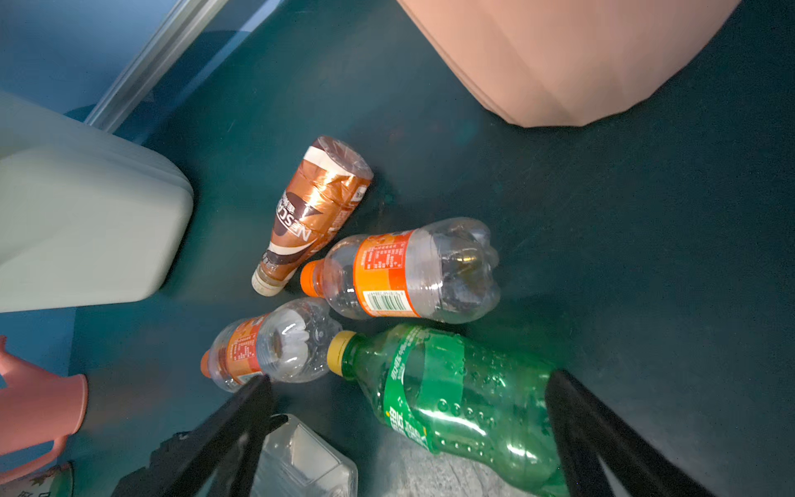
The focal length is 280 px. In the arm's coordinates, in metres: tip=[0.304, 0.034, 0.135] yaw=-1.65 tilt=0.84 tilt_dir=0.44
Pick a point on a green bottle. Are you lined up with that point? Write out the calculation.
Green bottle: at (452, 387)
Going straight down, the gripper lands at: (459, 355)
Gap right in the image ≈ -0.003 m
Gap up in the image ≈ -0.015 m
Image right, in the arm's axes = (cos(yaw), sin(yaw)) = (cos(-1.65), sin(-1.65)) = (-0.079, -0.997)
Image up, in the arm's axes = (-sin(yaw), cos(yaw)) = (0.997, -0.079)
Move = gap right × image right + gap up × image up = -0.003 × (-0.079, -0.997) + (-0.015) × (0.997, -0.079) = (-0.015, 0.004) m
New position = tip + move = (0.304, 0.034) + (-0.015, 0.004) = (0.289, 0.038) m
Length of the move = √((-0.015)² + 0.004²) = 0.016 m
Lined up (within 0.02 m)? 0.016 < 0.02, so yes
